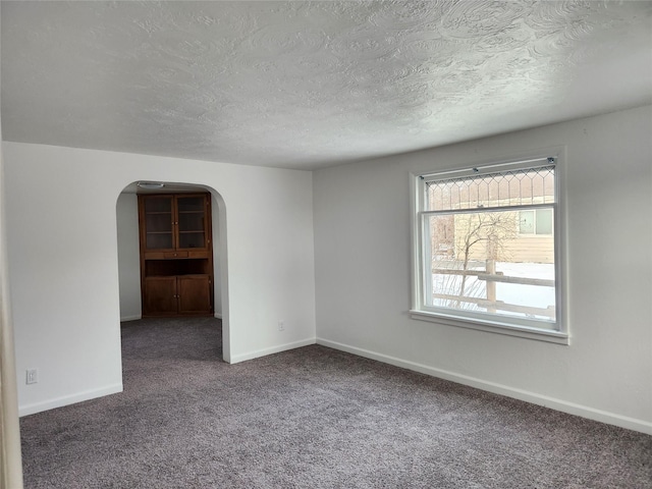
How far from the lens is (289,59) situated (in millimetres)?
1958

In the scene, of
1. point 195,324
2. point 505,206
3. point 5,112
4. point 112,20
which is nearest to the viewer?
point 112,20

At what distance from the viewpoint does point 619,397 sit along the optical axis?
3062mm

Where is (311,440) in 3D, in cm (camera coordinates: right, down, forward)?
(-10, 135, 300)

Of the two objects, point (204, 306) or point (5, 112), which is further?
point (204, 306)

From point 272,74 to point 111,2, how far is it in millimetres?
817

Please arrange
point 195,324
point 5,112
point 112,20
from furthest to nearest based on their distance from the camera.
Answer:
point 195,324
point 5,112
point 112,20

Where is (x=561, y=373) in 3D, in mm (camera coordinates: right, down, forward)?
(1814, 991, 3342)

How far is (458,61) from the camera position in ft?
6.73

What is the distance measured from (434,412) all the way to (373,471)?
989 mm

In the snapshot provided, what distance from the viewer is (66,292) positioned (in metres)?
3.72

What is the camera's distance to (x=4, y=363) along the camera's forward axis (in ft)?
3.44

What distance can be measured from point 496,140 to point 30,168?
3.86m

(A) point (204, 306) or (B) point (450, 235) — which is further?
(A) point (204, 306)

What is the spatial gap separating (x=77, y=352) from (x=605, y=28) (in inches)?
168

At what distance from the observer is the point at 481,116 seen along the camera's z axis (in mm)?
3043

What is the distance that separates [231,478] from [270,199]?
3.21 m

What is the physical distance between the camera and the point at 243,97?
247 cm

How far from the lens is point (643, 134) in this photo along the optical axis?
2898mm

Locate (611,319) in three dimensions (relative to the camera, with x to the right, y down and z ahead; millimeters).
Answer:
(2028, 531, 3084)

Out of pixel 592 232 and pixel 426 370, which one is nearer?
pixel 592 232

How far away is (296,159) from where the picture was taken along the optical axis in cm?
458

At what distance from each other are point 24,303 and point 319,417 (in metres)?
2.54
